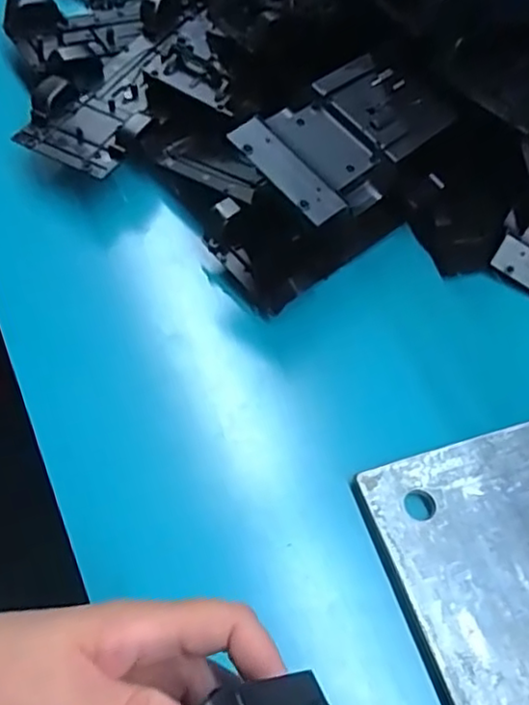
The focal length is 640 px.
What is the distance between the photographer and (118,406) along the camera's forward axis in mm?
376

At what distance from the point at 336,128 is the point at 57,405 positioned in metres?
0.23

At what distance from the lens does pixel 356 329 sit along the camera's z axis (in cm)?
41.8

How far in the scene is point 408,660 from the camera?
31.3cm

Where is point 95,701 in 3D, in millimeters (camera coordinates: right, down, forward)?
(-49, 102, 174)

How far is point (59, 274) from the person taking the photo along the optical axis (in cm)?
41.9

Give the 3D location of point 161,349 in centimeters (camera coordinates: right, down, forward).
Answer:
(-6.4, 0.0, 39.9)

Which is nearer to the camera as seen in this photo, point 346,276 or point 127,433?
point 127,433

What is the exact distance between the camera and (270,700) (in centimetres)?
18.3

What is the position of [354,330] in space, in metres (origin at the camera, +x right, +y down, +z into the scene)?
(0.057, -0.011, 0.418)

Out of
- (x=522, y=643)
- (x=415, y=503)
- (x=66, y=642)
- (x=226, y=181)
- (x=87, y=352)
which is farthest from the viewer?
(x=226, y=181)

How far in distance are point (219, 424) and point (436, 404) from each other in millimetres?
133

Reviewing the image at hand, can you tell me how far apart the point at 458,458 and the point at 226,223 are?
0.663ft

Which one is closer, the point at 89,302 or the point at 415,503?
the point at 415,503

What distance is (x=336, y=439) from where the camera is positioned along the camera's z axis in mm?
373

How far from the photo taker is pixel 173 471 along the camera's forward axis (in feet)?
1.17

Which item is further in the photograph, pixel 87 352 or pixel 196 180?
pixel 196 180

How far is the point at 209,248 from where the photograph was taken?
1.392 ft

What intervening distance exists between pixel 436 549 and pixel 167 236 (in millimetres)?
263

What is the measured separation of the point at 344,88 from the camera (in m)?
0.40

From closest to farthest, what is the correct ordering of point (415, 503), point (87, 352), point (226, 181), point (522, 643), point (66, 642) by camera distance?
point (66, 642), point (522, 643), point (415, 503), point (87, 352), point (226, 181)

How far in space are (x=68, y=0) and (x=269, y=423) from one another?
0.40 meters

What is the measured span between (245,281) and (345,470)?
0.14 metres
